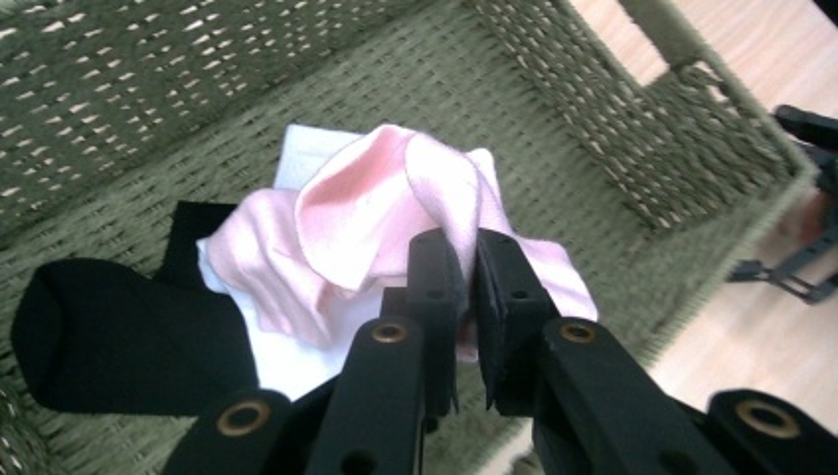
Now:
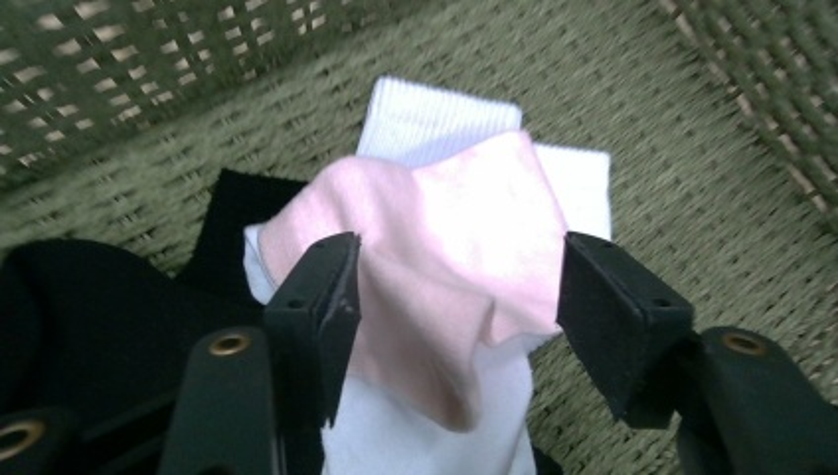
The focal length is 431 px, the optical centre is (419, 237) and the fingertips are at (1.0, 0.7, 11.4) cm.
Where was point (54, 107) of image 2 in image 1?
[55, 169]
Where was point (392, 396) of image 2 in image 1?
[299, 340]
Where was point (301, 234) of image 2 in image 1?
[232, 243]
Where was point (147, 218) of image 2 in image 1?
[127, 239]
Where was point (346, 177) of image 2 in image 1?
[258, 203]
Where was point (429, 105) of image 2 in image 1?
[326, 142]
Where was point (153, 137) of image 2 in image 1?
[126, 181]
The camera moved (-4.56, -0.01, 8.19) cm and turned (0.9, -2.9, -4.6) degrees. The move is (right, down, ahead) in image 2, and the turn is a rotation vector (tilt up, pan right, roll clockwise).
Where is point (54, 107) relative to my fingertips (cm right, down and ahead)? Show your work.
In image 1: (55, 169)
Lens distortion: small
Without the rotation = (55, 169) rotated by (-0.9, 2.9, 4.6) degrees = (98, 152)
Disparity in y = 152 - 107 = 45 px
Pixels from centre = 152 - 237 = -85 px
Depth = (focal length · move down - pixels from centre · move ahead) / disparity = (431 · (-0.01) - (-85) · 8.19) / 45 = (-4.31 - (-696.15)) / 45 = 691.84 / 45 = 15.4 cm
Right of the camera ≈ -13.2 cm
Down from the camera ≈ -4.7 cm
Offset = (right, down, depth) - fingertips = (-13.2, -4.7, 15.4) - (1.0, 0.7, 11.4) = (-14.2, -5.4, 4.0) cm
Between the fingers? no
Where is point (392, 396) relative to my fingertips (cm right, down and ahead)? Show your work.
In image 1: (299, 340)
Lens distortion: small
Without the rotation = (299, 340) rotated by (-0.9, 2.9, 4.6) degrees = (314, 337)
Disparity in x = 314 - 392 = -78 px
Pixels from centre = 314 - 419 = -105 px
Depth = (focal length · move right - pixels from centre · move ahead) / disparity = (431 · (-4.56) - (-105) · 8.19) / (-78) = (-1965.36 - (-859.95)) / (-78) = -1105.41 / (-78) = 14.2 cm
Right of the camera = (x - centre x) · depth / focal length = (392 - 419) · 14.2 / 431 = -0.9 cm
Down from the camera = (y - centre y) · depth / focal length = (396 - 237) · 14.2 / 431 = 5.2 cm
Offset = (right, down, depth) - fingertips = (-0.9, 5.2, 14.2) - (1.0, 0.7, 11.4) = (-1.9, 4.5, 2.8) cm
Between the fingers? no
